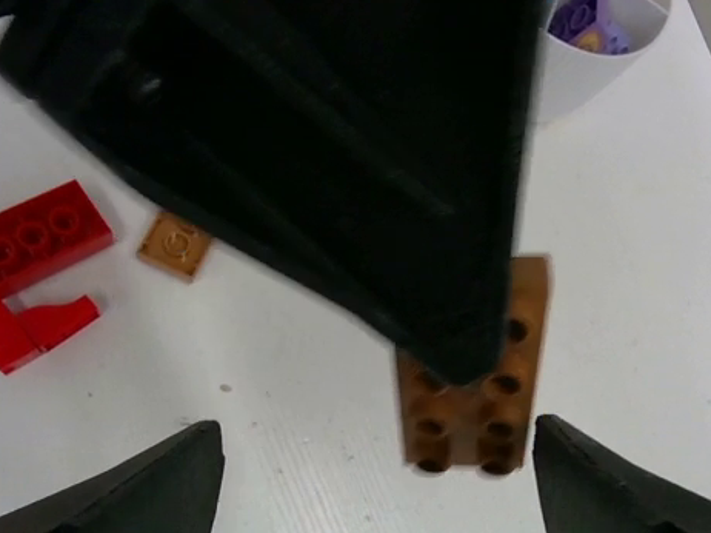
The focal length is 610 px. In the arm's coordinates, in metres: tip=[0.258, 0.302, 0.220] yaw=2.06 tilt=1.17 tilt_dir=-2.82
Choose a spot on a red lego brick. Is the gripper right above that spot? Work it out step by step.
Red lego brick: at (42, 236)
Where the gripper would land: (377, 431)
Error right in the picture ≈ -0.112 m
Error up in the picture ≈ 0.111 m
Picture right, in the arm's axes = (cos(yaw), sin(yaw)) = (cos(2.06), sin(2.06)) = (-0.470, 0.883)
Picture up, in the arm's axes = (-sin(yaw), cos(yaw)) = (-0.883, -0.470)
Move = error right × picture right + error up × picture up = -0.112 × (-0.470, 0.883) + 0.111 × (-0.883, -0.470) = (-0.045, -0.151) m
Target = tip + move = (0.258, 0.302) + (-0.045, -0.151) = (0.213, 0.151) m
Distance to move = √((-0.045)² + (-0.151)²) = 0.158 m
Lined up (within 0.02 m)? 0.158 ≥ 0.02, so no
